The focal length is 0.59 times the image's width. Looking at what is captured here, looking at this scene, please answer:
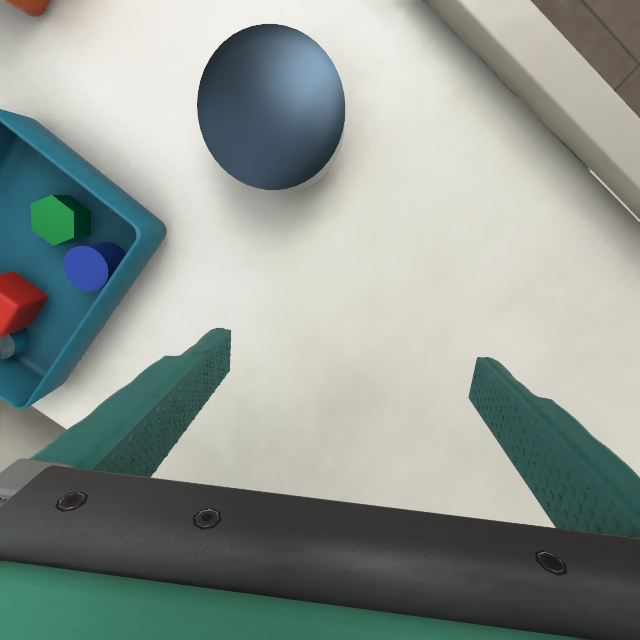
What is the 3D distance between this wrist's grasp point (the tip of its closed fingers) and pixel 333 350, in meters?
0.149

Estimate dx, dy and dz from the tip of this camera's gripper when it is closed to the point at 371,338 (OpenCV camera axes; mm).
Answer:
(30, -7, 143)

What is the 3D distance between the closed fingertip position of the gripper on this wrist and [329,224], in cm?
15.6

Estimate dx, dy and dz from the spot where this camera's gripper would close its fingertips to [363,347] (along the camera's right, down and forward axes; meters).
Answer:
(0.024, 0.002, 0.146)

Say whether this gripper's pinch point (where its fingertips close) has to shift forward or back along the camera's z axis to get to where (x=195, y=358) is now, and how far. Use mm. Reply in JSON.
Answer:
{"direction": "back", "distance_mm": 44}

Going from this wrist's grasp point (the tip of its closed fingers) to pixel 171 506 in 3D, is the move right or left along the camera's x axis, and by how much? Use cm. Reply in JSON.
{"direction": "left", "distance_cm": 4.3}

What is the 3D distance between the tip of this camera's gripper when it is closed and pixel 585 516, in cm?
11.8

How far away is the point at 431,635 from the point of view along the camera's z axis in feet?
0.167

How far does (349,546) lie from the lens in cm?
6.4

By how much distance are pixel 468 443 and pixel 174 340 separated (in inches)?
11.71

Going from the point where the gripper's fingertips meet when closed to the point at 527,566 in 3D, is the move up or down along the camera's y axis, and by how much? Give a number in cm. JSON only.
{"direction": "down", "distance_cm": 1.7}

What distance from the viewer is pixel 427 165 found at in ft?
1.005

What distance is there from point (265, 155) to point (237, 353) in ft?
0.610

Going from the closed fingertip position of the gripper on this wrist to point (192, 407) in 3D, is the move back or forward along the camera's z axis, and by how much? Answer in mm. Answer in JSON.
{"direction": "back", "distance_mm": 50}

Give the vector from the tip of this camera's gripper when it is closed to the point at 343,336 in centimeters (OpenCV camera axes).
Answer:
(0.5, -0.8, 14.4)

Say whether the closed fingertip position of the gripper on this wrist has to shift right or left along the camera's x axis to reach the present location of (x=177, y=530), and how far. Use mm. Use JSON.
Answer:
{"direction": "left", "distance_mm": 40}

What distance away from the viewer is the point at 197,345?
176 millimetres

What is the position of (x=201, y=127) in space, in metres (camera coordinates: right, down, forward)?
(-0.073, -0.118, 0.237)

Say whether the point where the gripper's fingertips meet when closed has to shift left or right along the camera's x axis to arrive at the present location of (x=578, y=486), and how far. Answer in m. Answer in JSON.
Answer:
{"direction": "right", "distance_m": 0.059}

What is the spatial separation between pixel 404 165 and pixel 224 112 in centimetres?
14.5
